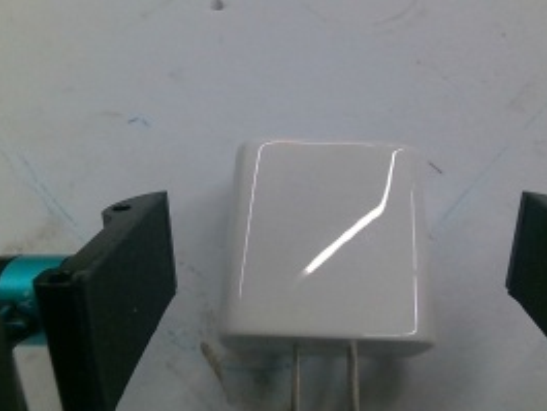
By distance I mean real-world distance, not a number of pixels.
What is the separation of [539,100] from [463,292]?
7.7 centimetres

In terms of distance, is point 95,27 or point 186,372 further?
point 95,27

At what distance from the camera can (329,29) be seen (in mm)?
163

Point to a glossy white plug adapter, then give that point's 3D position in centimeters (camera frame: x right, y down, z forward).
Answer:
(329,246), at (1.3, 1.0, 10.3)

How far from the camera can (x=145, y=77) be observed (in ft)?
0.51

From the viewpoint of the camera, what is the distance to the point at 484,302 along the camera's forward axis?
4.58 inches

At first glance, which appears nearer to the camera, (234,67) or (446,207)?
(446,207)

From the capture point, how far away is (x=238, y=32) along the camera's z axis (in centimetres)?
16.4

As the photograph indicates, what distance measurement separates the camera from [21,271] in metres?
0.08

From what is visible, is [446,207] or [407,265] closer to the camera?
[407,265]

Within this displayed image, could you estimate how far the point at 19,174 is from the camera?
0.454 feet

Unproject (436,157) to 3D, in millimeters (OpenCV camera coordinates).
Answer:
(51, -15, 138)

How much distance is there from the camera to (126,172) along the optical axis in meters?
0.14

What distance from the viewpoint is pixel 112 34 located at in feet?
0.54

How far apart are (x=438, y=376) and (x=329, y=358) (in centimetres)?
2.8

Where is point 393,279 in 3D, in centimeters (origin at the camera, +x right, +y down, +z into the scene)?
(2.7, 1.7, 9.9)

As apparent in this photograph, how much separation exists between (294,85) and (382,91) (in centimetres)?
3.0

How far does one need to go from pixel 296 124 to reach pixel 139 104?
5.2cm
